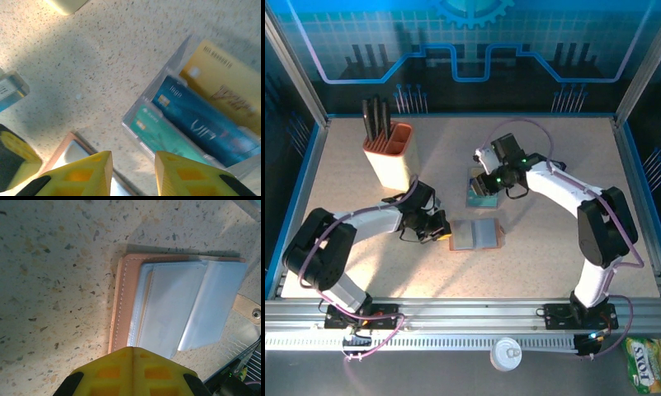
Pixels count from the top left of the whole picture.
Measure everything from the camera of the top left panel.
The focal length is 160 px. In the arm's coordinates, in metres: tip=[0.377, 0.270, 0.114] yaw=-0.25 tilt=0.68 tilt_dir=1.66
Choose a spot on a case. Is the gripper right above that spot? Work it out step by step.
Case: at (157, 79)
Spot straight below the gripper: (152, 144)
Gap right in the picture ≈ 0.010 m
Gap up in the picture ≈ 0.060 m
Picture right, in the arm's axes = (cos(yaw), sin(yaw)) = (cos(-0.25), sin(-0.25)) = (0.969, -0.247)
Picture up, in the arm's axes = (-sin(yaw), cos(yaw)) = (0.247, 0.969)
Move = gap right · picture right + gap up · picture up = 0.010 · (0.969, -0.247) + 0.060 · (0.247, 0.969) = (0.025, 0.056) m
New position = tip + move = (0.377, 0.270) + (0.025, 0.056) = (0.402, 0.326) m
Length of the move = √(0.025² + 0.056²) = 0.061 m
Lined up (within 0.02 m)? 0.061 ≥ 0.02, so no
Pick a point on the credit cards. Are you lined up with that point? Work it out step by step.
Credit cards: at (196, 123)
Spot straight below the gripper: (152, 144)
Gap right in the picture ≈ 0.042 m
Gap up in the picture ≈ 0.022 m
Picture right, in the arm's axes = (cos(yaw), sin(yaw)) = (cos(-0.25), sin(-0.25)) = (0.969, -0.247)
Picture up, in the arm's axes = (-sin(yaw), cos(yaw)) = (0.247, 0.969)
Move = gap right · picture right + gap up · picture up = 0.042 · (0.969, -0.247) + 0.022 · (0.247, 0.969) = (0.046, 0.011) m
New position = tip + move = (0.377, 0.270) + (0.046, 0.011) = (0.423, 0.281) m
Length of the move = √(0.046² + 0.011²) = 0.047 m
Lined up (within 0.02 m)? 0.047 ≥ 0.02, so no
